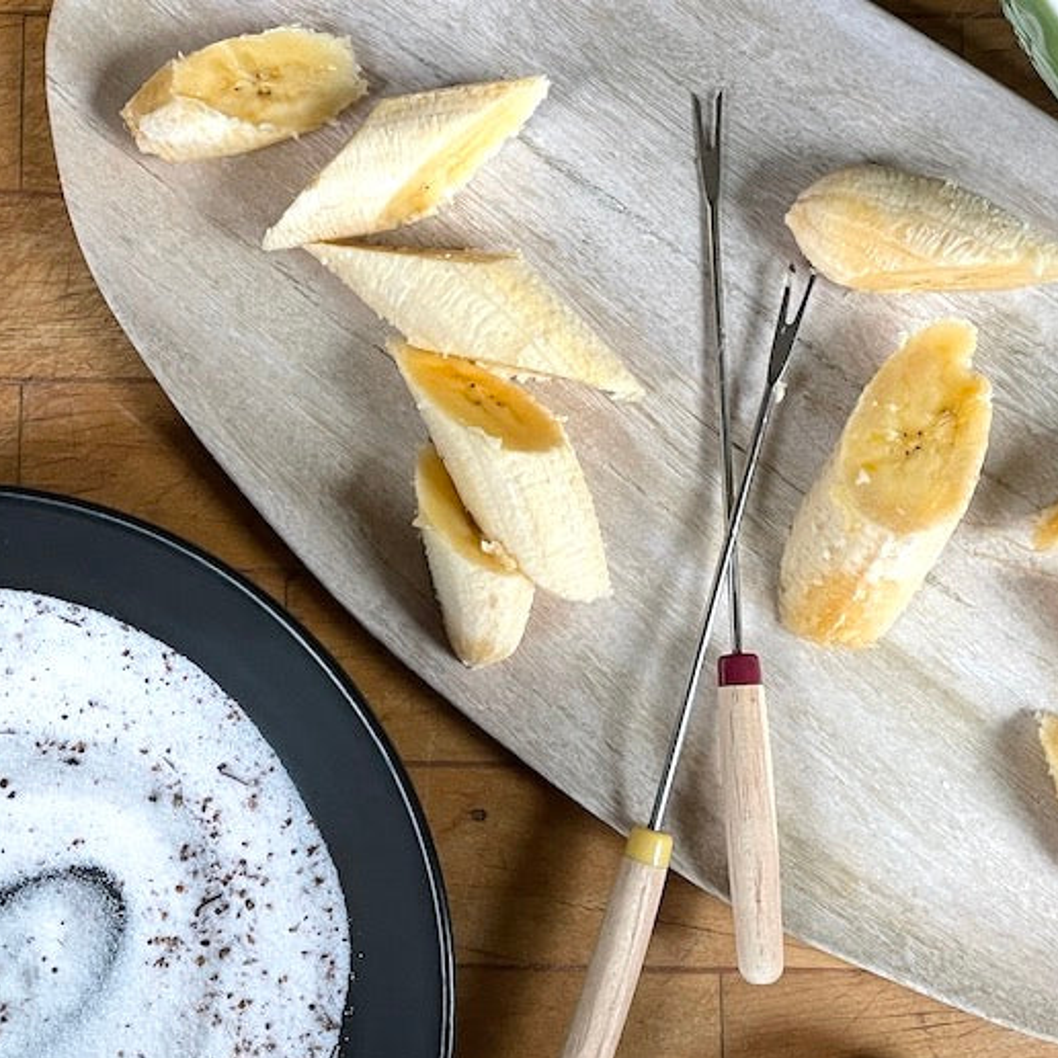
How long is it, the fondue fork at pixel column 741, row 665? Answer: Around 23.8 cm
